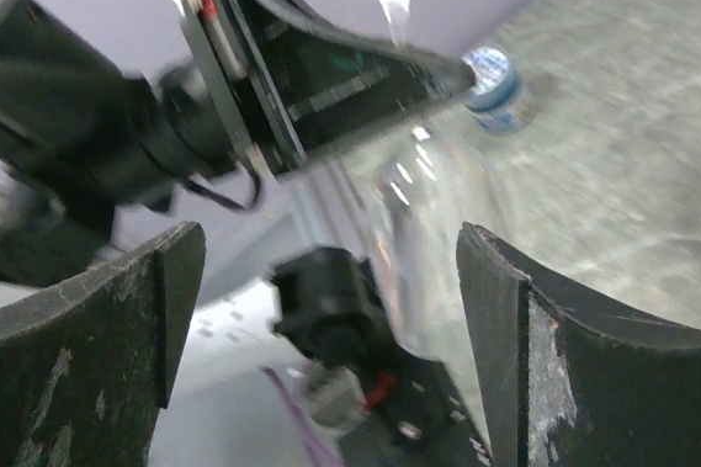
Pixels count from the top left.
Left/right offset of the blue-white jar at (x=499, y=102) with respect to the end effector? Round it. 16 cm right
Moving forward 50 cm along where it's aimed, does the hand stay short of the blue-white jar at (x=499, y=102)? no
